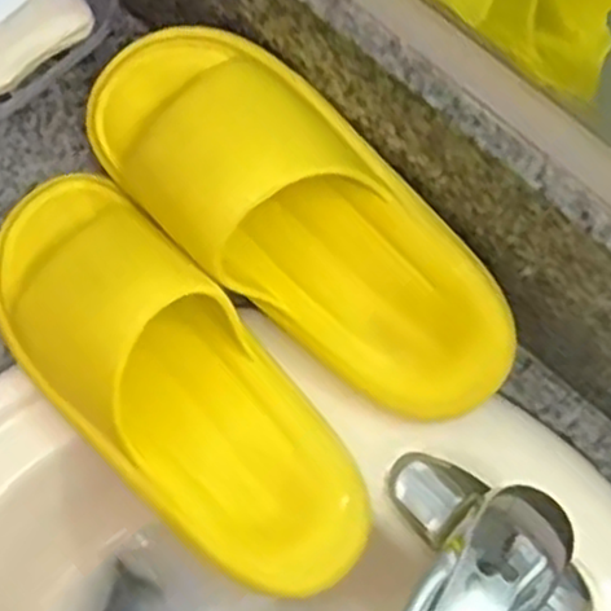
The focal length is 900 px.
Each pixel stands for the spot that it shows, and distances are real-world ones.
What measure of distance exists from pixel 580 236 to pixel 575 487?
17.3 centimetres

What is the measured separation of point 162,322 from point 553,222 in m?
0.201

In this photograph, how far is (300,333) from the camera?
49.2 cm

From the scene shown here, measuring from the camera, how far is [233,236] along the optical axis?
17.69 inches

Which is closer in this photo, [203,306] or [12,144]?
[203,306]

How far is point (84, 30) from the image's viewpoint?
56.1cm

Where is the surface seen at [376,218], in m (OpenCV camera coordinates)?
(0.036, -0.045, 0.468)

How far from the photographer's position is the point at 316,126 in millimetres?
467

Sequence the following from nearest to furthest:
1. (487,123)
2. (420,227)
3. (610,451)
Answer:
(487,123)
(420,227)
(610,451)

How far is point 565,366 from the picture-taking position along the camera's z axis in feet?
1.739

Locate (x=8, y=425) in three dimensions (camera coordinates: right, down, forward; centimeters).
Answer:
(-17.1, 6.9, 50.8)

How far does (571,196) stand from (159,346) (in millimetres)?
215

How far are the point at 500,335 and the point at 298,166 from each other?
146 mm

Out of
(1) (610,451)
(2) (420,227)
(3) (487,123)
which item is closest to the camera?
(3) (487,123)

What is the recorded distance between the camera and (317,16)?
0.459 metres

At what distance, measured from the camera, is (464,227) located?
1.630 ft

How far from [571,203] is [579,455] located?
0.179 m

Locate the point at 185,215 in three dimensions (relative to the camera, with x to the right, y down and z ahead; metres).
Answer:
(-0.061, -0.046, 0.458)

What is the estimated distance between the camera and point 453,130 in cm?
44.0

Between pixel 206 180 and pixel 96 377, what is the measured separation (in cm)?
11.3

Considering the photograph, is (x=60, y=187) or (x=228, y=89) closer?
(x=228, y=89)

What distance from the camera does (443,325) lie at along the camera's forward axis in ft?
1.604

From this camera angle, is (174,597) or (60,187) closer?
(60,187)
